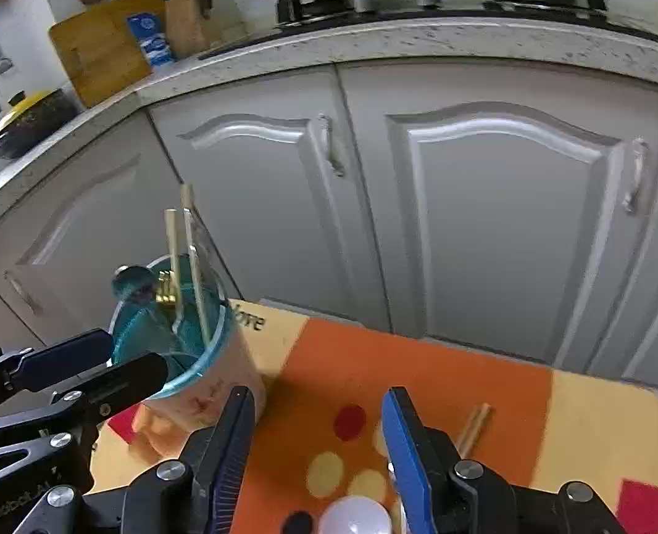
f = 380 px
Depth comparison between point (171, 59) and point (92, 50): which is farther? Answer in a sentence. When point (171, 59) and point (92, 50) are compared by camera distance, the farther is point (171, 59).
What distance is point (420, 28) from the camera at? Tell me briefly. The scene depth at point (420, 28) is 37.1 centimetres.
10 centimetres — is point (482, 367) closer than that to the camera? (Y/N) N
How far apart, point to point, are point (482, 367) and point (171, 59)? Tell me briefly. distance from point (482, 367) to point (171, 59) is roughly 108.8 centimetres
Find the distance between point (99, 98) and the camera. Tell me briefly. The range from the camera to point (99, 98) is 81.0 centimetres.
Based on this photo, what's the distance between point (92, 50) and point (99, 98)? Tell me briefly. The estimated distance from point (99, 98) to point (92, 50) is 14.5 centimetres.
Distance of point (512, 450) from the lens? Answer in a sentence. In this image, the depth of point (512, 450) is roughly 25.9 centimetres.
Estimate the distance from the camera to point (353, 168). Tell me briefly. The z-distance from the camera to point (353, 168) is 59.0 centimetres.
